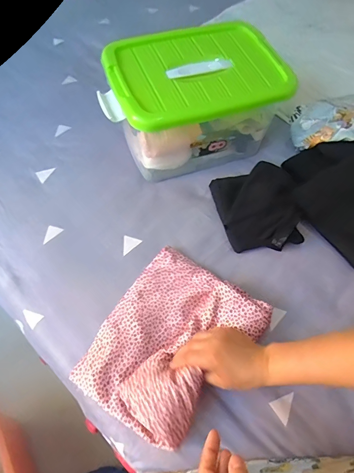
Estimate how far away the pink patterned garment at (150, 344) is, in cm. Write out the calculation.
Endpoints: (224, 280), (118, 420)
Real size ≈ 27.4 cm
Size in pixels = √((224 - 118)² + (420 - 280)²) = 176 px
Focal length ≈ 330 px
Distance = focal length · real size / size in pixels = 330 · 27.4 / 176 = 51.4 cm
